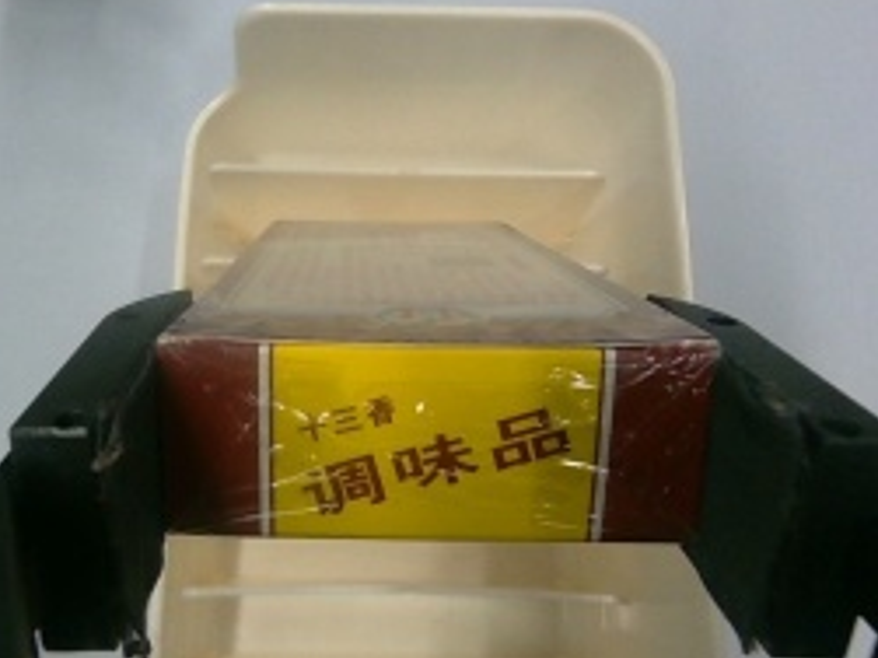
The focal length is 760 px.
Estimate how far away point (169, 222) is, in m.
0.299
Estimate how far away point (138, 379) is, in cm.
7.6
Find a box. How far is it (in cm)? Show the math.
Location: (428, 390)
Edge pixels: (161, 375), (707, 387)
Size in the image = √((707 − 161)² + (387 − 375)²) = 546 px
Actual size ≈ 5.7 cm
Depth = focal length × actual size ÷ size in the image = 760 × 5.7 ÷ 546 = 7.9 cm
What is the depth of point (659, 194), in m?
0.209
